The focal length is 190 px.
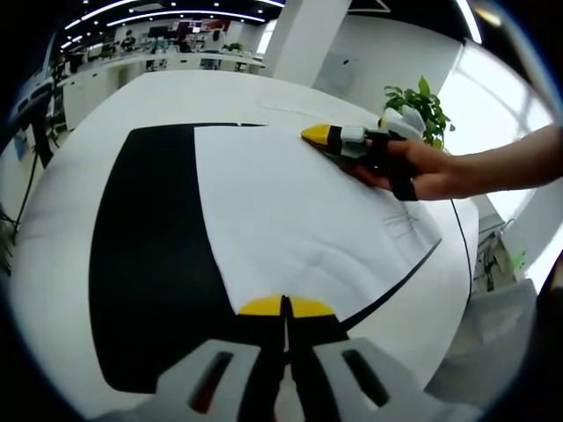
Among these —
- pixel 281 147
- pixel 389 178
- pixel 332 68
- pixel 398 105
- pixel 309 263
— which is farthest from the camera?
pixel 332 68

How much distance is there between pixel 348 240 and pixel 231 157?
0.162 metres

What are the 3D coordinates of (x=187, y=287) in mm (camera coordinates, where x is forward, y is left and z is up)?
(106, 65, -53)

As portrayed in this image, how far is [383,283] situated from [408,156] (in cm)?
16.0

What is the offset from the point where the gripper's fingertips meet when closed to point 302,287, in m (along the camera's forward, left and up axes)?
(0.014, -0.010, 0.002)

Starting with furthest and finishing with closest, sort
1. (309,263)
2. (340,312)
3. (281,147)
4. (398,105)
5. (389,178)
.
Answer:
(398,105) > (281,147) > (389,178) > (309,263) > (340,312)

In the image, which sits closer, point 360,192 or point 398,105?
point 360,192

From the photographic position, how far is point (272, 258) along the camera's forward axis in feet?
0.456

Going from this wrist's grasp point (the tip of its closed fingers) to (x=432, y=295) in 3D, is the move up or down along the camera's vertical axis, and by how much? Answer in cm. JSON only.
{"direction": "down", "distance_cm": 5.4}

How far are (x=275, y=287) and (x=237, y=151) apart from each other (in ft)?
0.564

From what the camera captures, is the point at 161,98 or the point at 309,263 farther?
the point at 161,98

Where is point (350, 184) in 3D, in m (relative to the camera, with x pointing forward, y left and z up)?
(0.246, -0.093, 0.037)

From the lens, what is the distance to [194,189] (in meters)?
0.164

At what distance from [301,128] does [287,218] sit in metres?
0.229

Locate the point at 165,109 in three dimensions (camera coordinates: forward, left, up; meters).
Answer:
(0.265, 0.228, 0.196)

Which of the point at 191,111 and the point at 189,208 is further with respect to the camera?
the point at 191,111

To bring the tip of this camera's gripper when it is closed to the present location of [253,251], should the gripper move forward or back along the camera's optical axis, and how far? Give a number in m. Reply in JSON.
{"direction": "forward", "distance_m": 0.024}

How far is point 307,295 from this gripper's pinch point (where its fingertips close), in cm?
1.8

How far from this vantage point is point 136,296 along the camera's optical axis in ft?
0.282

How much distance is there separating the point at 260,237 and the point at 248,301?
2.14 inches

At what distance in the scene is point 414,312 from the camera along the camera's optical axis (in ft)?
0.469

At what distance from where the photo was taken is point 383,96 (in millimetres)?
2046

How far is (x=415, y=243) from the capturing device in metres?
0.205

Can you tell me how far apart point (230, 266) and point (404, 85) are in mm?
2946

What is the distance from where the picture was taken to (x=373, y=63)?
1973 mm

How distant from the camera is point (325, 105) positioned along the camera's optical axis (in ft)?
2.150

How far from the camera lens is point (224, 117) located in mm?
293
